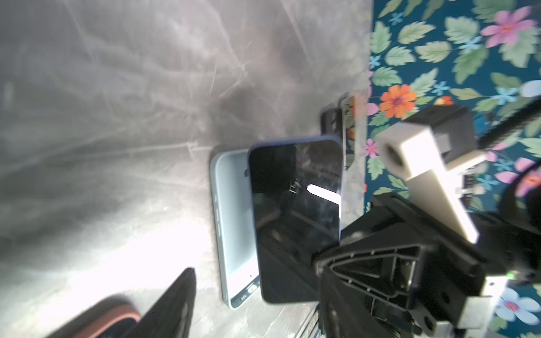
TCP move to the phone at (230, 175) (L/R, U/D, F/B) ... 3 cm left, then 0 cm up, then 10 cm forward
